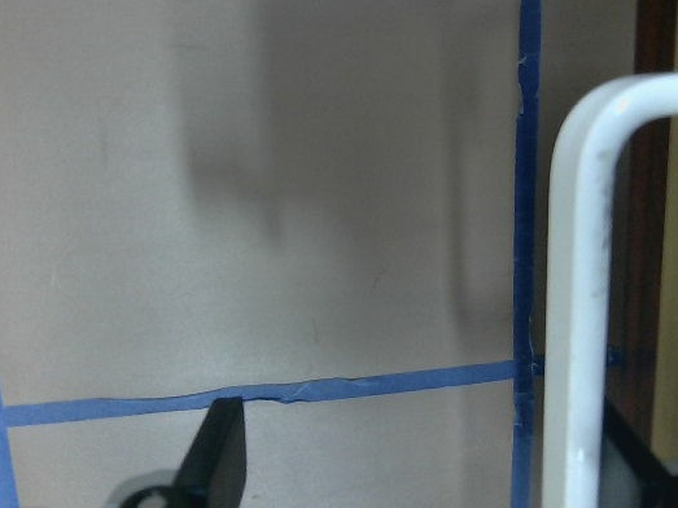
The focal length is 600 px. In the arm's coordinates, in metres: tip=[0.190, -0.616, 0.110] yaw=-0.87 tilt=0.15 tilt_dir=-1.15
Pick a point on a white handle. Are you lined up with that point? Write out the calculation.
White handle: pixel (617, 106)
Going straight down, the gripper lands at: (347, 287)
Error right in the picture ~ 0.050 m
Error up in the picture ~ 0.079 m
Picture right, in the arm's axes = (cos(yaw), sin(yaw)) = (cos(-0.87), sin(-0.87)) = (0.645, -0.764)
Picture up, in the arm's axes = (-sin(yaw), cos(yaw)) = (0.764, 0.645)
Move = error right * picture right + error up * picture up = 0.050 * (0.645, -0.764) + 0.079 * (0.764, 0.645) = (0.093, 0.013) m
New position = tip + move = (0.190, -0.616) + (0.093, 0.013) = (0.283, -0.603) m
Length of the move = sqrt(0.093**2 + 0.013**2) = 0.094 m
Lined up (within 0.02 m)? 0.094 >= 0.02, so no
